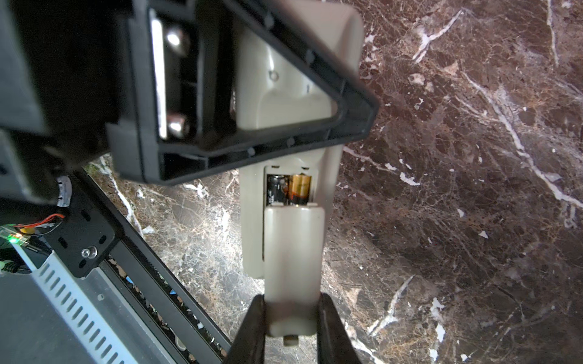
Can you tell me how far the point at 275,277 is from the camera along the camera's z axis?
8.2cm

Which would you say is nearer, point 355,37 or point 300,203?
point 355,37

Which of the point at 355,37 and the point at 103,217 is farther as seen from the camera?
the point at 103,217

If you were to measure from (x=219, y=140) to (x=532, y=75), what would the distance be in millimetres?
315

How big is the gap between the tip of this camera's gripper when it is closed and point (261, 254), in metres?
0.027

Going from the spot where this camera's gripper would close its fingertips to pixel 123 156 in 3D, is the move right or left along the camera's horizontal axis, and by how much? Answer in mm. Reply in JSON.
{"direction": "left", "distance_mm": 48}

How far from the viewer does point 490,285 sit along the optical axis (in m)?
0.198

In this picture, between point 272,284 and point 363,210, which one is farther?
point 363,210

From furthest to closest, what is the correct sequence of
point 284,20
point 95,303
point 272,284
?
point 95,303, point 272,284, point 284,20

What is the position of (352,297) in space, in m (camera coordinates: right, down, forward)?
(0.065, 0.105, 0.210)

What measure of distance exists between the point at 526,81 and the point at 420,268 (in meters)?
0.208

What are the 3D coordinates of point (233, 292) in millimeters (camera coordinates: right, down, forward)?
(-60, 106, 224)

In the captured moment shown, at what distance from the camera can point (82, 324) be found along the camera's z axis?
237 millimetres

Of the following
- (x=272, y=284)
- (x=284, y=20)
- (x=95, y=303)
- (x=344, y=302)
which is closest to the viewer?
(x=284, y=20)

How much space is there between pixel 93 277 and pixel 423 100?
417mm

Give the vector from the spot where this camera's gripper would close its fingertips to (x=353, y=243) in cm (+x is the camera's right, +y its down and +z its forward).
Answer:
(6.9, 0.4, 11.9)

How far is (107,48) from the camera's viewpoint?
50mm

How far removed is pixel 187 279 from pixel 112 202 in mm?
129

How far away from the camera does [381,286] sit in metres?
0.208

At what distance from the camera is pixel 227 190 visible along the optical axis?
9.13 inches

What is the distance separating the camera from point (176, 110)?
62 millimetres

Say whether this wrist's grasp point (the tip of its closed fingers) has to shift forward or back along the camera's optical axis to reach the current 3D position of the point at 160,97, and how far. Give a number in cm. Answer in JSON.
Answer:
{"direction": "back", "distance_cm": 3.9}

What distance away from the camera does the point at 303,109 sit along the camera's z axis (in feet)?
0.255

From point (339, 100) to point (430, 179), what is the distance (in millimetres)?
190

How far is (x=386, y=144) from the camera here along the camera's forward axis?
21.7 centimetres

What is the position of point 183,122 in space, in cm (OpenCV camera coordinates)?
(-3.2, -1.9, 6.1)

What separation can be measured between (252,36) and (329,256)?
0.636 ft
